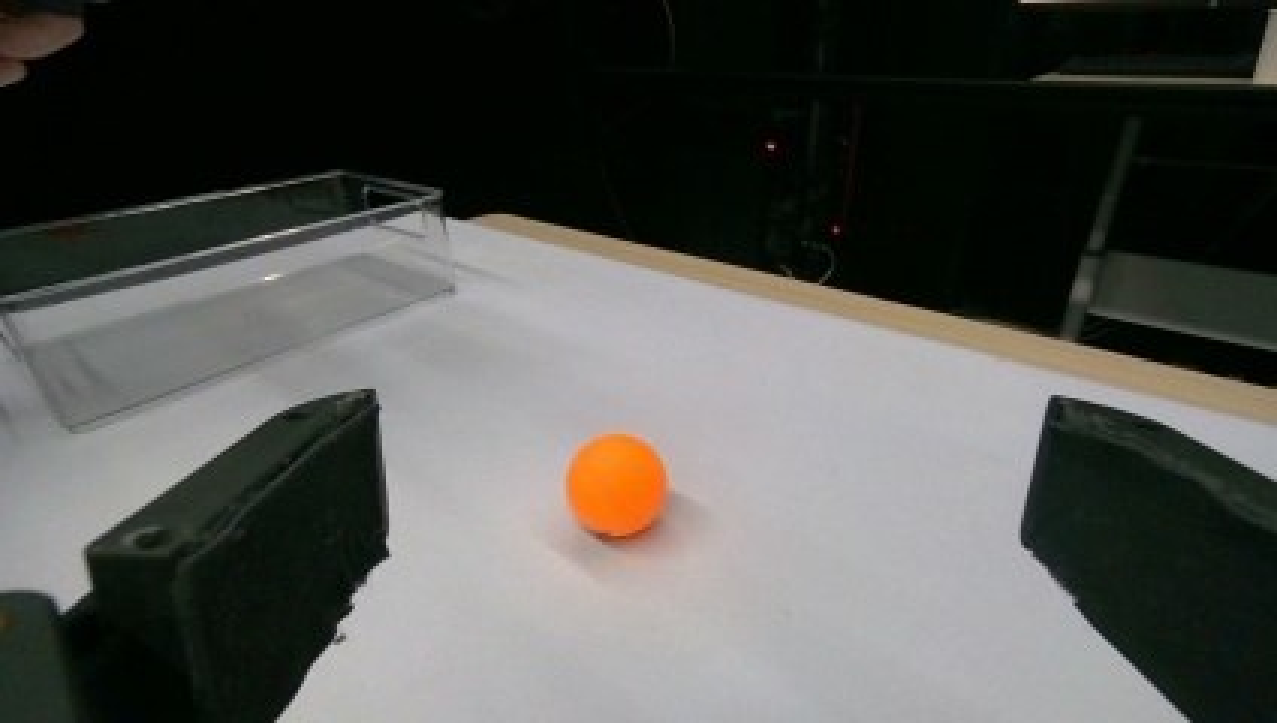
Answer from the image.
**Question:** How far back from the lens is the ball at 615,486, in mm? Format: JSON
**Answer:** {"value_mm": 244}

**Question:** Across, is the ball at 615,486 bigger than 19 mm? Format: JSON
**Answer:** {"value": true}

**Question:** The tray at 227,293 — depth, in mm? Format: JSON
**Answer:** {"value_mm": 384}

